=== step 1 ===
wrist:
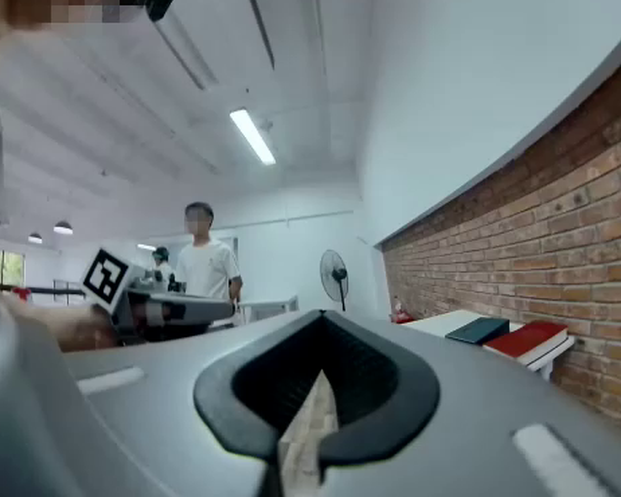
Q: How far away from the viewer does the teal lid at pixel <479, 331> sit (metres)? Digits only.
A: 0.62
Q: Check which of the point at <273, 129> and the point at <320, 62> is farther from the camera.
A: point at <273, 129>
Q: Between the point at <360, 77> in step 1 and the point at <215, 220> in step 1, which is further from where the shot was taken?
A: point at <215, 220> in step 1
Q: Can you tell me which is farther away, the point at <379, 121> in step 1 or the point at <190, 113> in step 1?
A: point at <190, 113> in step 1
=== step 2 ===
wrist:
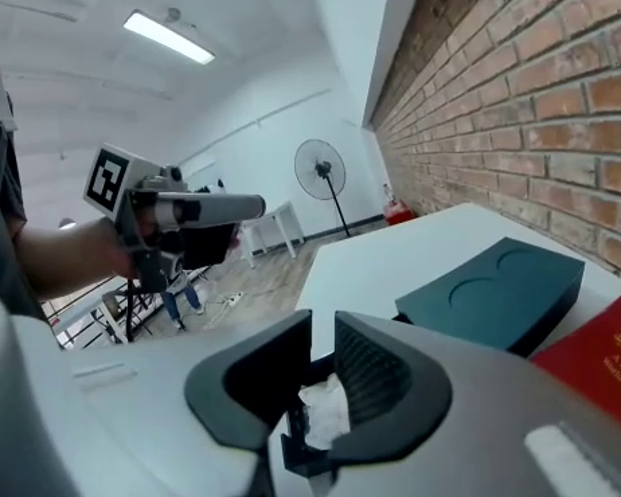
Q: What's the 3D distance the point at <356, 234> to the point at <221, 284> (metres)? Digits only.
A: 2.11
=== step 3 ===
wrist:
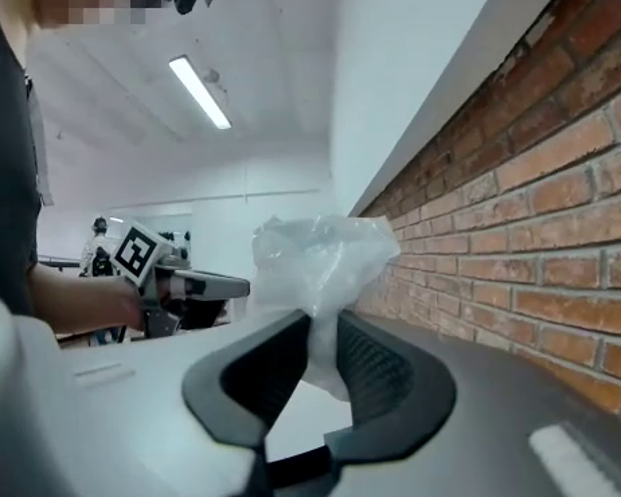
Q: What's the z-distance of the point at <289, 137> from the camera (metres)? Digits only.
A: 3.11
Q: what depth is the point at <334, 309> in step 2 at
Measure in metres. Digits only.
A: 0.44
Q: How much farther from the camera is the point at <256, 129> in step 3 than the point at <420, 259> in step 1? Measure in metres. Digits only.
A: 1.23
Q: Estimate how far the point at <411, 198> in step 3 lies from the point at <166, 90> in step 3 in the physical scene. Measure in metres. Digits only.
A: 3.40
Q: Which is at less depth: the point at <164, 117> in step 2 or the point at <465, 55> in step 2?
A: point at <465, 55> in step 2
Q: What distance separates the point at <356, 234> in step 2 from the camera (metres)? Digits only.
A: 2.77
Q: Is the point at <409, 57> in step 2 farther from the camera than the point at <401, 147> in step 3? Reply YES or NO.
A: YES
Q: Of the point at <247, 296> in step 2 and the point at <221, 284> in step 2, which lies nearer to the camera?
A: point at <247, 296> in step 2
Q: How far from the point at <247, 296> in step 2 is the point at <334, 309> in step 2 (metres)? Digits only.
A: 2.09
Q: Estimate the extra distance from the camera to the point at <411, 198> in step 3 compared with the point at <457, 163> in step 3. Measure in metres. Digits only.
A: 0.30
